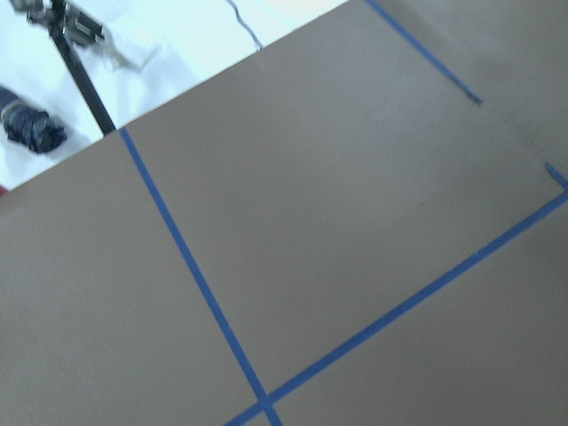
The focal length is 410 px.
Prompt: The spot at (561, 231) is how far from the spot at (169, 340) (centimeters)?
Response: 43.4 cm

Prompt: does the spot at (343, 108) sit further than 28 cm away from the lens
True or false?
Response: true

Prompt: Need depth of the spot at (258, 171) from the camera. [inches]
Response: 19.7 in

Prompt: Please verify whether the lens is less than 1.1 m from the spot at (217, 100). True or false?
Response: true

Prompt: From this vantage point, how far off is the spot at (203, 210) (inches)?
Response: 19.0 in

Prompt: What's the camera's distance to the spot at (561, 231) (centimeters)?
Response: 44.6 cm

